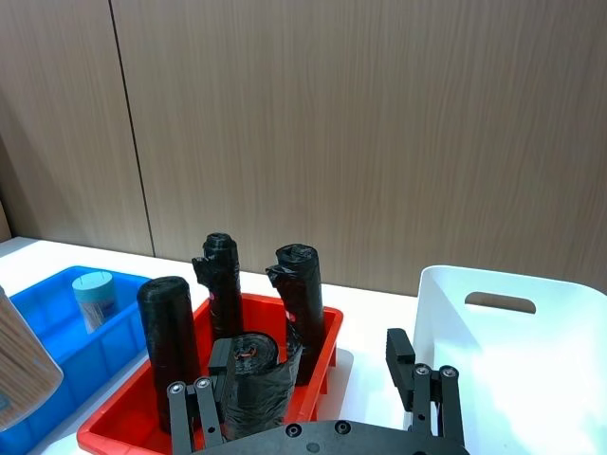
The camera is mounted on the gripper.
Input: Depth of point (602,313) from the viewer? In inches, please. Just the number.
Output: 15.7
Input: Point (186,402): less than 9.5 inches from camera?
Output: yes
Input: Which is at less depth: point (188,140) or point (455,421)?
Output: point (455,421)
